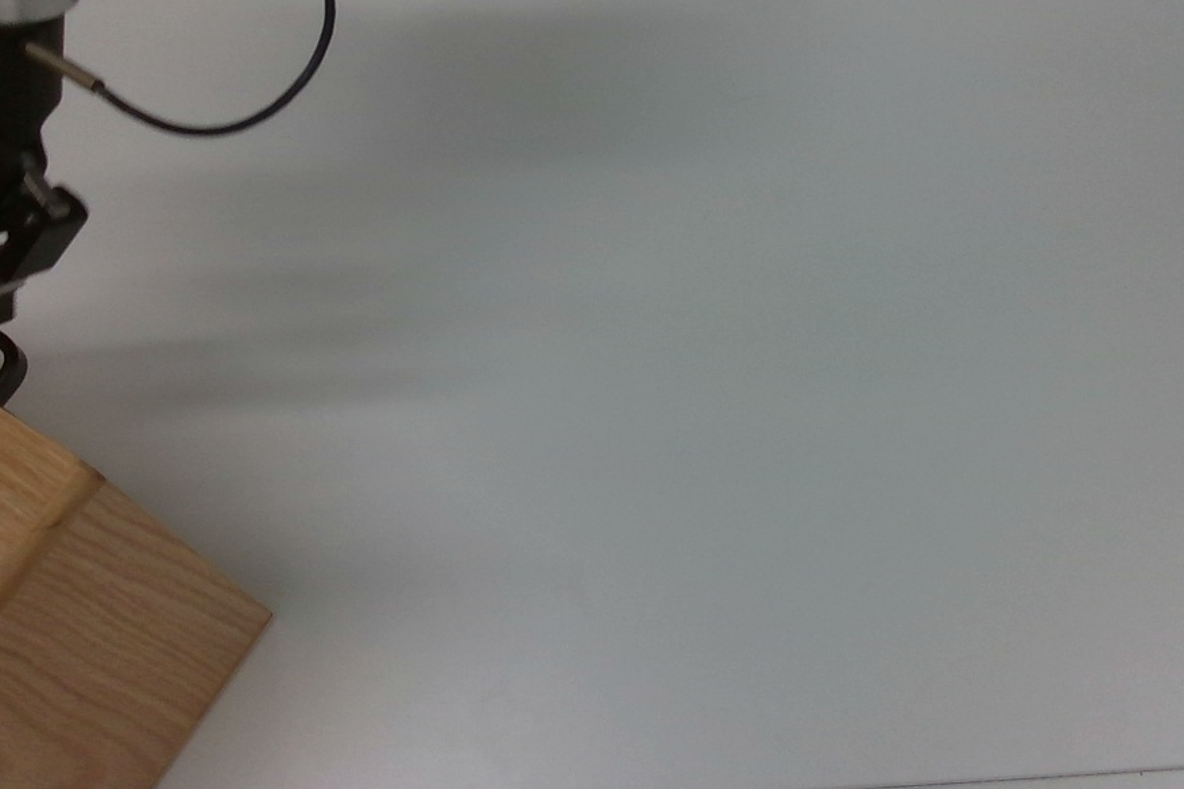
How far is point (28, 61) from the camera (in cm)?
54.6
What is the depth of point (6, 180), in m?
0.56
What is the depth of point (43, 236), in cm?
56.8
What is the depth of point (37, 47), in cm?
54.7
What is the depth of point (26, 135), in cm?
56.3
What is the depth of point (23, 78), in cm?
54.7
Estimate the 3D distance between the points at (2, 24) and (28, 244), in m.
0.10
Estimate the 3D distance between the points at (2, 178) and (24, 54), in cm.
6.1
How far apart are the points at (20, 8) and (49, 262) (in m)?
0.14
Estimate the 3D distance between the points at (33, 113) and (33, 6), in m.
0.06
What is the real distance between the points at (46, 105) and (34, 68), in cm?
2.2
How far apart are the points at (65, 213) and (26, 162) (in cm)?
3.0
